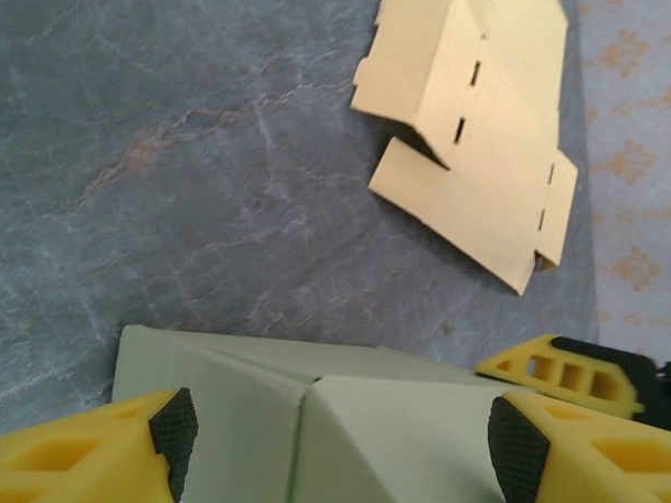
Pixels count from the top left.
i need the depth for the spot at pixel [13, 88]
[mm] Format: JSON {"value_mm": 144}
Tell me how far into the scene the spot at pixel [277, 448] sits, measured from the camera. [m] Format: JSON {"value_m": 0.099}
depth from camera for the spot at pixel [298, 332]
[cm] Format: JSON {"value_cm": 22.6}
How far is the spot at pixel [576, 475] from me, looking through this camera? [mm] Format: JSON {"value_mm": 61}
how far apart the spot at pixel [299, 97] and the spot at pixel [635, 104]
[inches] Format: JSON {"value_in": 20.4}
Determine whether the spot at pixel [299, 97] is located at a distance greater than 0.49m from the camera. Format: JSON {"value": false}
